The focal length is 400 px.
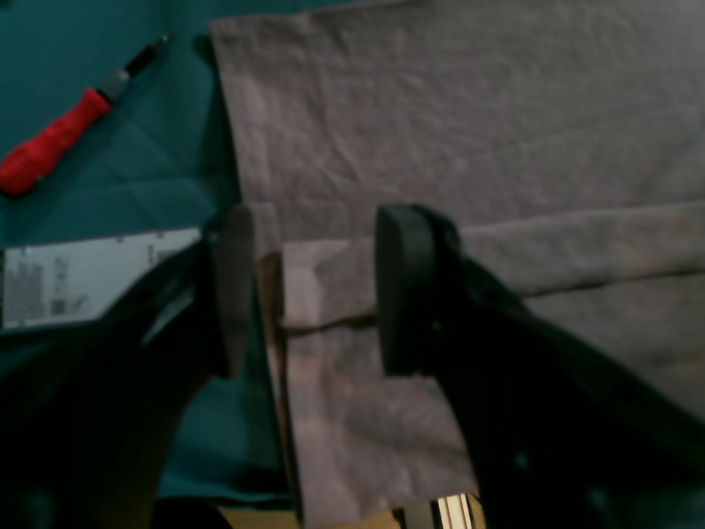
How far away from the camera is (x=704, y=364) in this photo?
21.8 cm

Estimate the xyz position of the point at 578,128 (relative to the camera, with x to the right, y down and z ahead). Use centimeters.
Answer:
(13.0, -7.8, 23.9)

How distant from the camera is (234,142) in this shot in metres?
0.24

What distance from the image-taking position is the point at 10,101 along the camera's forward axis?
24.1 centimetres

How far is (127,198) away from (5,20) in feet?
0.53

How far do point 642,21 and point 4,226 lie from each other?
40.6 centimetres

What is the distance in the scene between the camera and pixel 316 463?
20.3 centimetres

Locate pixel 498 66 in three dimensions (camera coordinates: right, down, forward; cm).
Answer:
(8.7, -11.9, 24.6)

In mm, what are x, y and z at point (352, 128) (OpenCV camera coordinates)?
(-1, -80, 238)

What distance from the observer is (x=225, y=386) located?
0.21 m

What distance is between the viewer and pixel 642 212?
0.755 feet

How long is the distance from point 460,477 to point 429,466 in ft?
0.05

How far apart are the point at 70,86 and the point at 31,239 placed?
3.98 inches

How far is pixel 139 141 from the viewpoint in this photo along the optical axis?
23.6cm

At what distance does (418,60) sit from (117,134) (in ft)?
0.62

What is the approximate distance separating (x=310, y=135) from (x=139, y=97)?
0.365 ft

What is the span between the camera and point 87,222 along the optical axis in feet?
0.74

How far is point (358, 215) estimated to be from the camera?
228 millimetres
